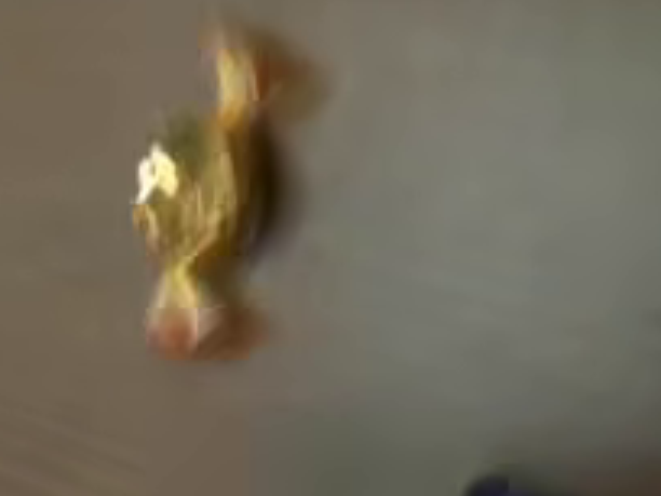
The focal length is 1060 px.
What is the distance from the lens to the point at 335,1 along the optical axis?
0.626ft

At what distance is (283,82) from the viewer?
0.194 metres

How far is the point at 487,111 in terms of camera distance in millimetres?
180

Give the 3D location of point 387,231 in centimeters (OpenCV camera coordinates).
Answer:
(1.0, -0.3, 18.6)

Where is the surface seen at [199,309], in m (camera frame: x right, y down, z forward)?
(-0.022, 0.011, 0.192)

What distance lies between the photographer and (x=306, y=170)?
0.192 metres

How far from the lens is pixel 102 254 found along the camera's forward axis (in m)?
0.208

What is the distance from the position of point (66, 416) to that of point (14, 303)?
2.3 centimetres

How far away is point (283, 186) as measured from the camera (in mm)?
194

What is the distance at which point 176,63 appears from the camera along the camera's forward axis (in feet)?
0.664

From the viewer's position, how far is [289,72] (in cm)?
19.4

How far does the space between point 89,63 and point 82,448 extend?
0.070 m

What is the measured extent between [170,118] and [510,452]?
8.5 centimetres

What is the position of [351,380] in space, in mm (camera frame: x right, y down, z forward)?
(4, 23, 188)

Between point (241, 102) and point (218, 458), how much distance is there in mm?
63

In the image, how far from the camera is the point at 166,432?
0.663 feet

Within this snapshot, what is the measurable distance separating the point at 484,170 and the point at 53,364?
0.296 ft

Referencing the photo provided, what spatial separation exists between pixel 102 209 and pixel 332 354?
51mm
